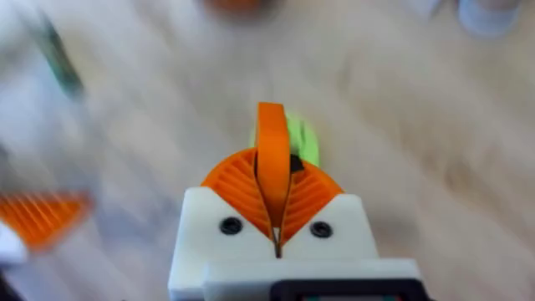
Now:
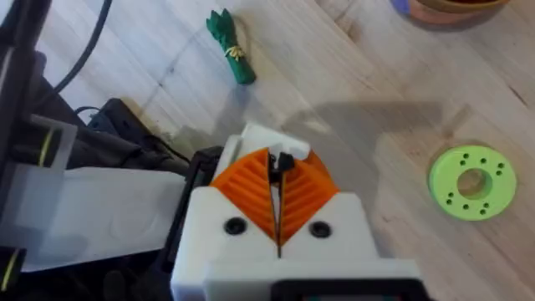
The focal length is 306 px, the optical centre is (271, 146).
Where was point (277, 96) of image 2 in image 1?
[107, 103]
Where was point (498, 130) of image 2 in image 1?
[301, 108]
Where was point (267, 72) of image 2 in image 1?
[97, 82]
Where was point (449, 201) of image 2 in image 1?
hidden
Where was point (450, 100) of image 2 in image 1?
[257, 88]
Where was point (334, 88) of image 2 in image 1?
[159, 89]
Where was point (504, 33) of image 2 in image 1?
[289, 33]
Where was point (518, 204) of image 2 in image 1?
[331, 170]
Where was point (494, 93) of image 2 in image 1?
[291, 78]
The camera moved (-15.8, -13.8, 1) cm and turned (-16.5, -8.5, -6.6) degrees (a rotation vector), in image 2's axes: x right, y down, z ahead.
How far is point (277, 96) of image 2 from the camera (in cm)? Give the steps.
Same point in image 1: (107, 103)
Lens distortion: small
Without the rotation = (107, 103) rotated by (16.5, 8.5, 6.6) degrees = (161, -4)
Disparity in x = 161 − 277 = -116 px
Pixels from centre = 161 − 271 = -110 px
Depth = (focal length × move right − pixels from centre × move ahead) / disparity = (306 × (-15.8) − (-110) × 1) / (-116) = (-4834.8 − (-110)) / (-116) = -4724.8 / (-116) = 40.7 cm
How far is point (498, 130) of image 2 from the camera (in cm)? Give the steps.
Same point in image 1: (301, 108)
Lens distortion: small
Without the rotation = (301, 108) rotated by (16.5, 8.5, 6.6) degrees = (363, 17)
Disparity in x = 363 − 498 = -135 px
Pixels from centre = 363 − 271 = 92 px
Depth = (focal length × move right − pixels from centre × move ahead) / disparity = (306 × (-15.8) − 92 × 1) / (-135) = (-4834.8 − 92) / (-135) = -4926.8 / (-135) = 36.5 cm
